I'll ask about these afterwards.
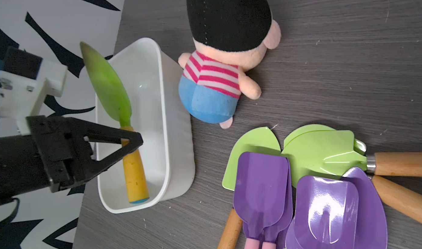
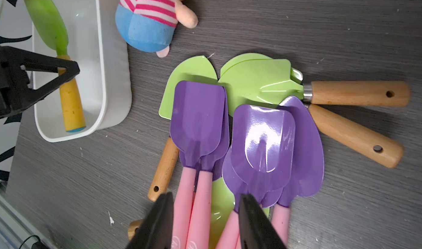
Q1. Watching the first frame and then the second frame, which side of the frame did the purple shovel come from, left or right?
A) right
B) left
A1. A) right

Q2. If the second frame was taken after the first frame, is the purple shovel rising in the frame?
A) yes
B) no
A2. A) yes

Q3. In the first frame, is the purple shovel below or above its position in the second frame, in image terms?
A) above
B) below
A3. B) below

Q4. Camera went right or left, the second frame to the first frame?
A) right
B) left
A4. B) left

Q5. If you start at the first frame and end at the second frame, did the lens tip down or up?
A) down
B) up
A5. A) down

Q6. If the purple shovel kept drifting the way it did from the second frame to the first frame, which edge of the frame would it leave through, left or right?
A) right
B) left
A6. A) right

